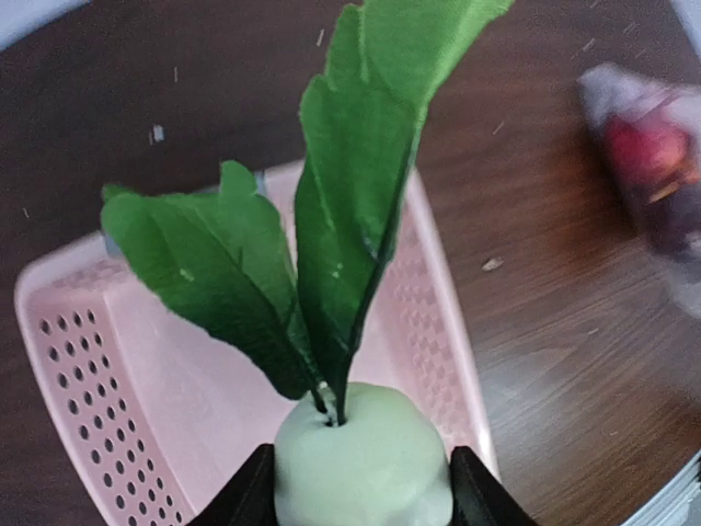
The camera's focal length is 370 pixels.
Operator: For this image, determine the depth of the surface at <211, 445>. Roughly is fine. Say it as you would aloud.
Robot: twenty-two centimetres
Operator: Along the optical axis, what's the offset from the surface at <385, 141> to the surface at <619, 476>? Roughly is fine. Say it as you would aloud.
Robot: twenty-three centimetres
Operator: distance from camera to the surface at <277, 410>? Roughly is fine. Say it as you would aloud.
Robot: twenty-three centimetres
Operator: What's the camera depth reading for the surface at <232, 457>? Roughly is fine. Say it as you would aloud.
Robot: twenty-two centimetres
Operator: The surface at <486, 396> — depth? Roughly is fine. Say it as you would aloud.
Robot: twenty-six centimetres
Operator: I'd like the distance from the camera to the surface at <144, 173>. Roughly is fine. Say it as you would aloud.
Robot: twenty-two centimetres
